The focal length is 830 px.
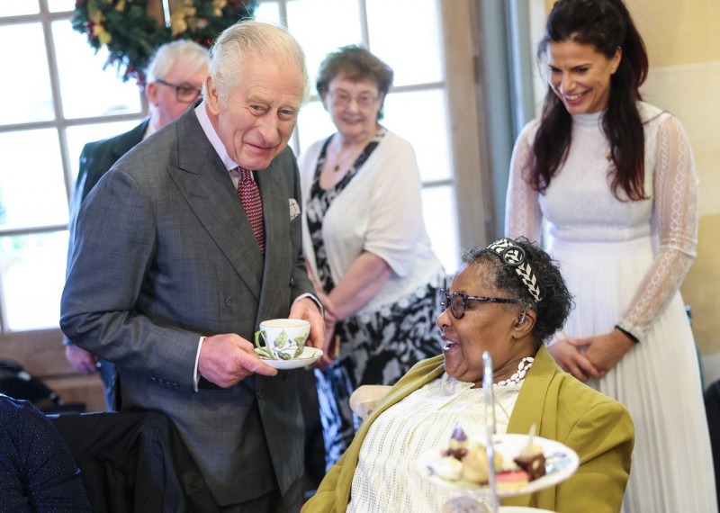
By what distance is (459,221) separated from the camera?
372 centimetres

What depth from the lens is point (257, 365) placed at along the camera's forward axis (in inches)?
71.9

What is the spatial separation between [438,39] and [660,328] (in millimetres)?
1789

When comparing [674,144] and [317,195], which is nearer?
[674,144]

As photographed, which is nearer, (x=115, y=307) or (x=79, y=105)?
(x=115, y=307)

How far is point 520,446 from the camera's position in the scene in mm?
1233

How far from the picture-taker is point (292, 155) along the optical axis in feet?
7.68

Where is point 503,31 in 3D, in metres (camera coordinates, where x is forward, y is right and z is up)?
(3.52, 0.61, 0.95)

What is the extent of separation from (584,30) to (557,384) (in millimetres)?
1046

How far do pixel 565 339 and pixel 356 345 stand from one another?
85cm

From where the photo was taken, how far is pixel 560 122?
2.46 m

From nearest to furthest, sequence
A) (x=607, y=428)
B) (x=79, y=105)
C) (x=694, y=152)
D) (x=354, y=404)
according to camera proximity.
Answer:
(x=607, y=428)
(x=354, y=404)
(x=694, y=152)
(x=79, y=105)

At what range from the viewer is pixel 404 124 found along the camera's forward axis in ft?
12.1

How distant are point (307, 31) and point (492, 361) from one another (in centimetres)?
216

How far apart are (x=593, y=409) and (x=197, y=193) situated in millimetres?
1005

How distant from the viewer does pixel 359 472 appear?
188cm

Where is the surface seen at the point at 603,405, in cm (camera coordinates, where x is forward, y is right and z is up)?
(170, 50, -30)

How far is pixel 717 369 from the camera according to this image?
9.99ft

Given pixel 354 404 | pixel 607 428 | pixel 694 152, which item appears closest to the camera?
pixel 607 428

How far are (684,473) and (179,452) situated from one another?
139cm

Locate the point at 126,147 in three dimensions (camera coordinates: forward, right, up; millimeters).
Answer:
(2846, -799, 374)

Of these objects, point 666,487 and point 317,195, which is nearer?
point 666,487

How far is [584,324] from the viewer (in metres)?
2.44
